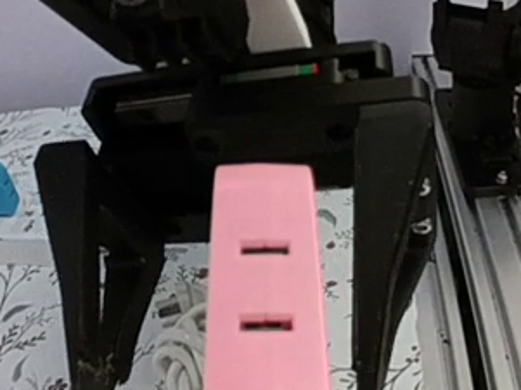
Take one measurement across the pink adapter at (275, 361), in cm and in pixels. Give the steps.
Real span: about 1.6 cm
Endpoints: (205, 361), (328, 361)
Span in pixels = 328 - 205 = 123 px
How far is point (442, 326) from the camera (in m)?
0.379
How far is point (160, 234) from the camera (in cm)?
21.4
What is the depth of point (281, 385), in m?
0.071
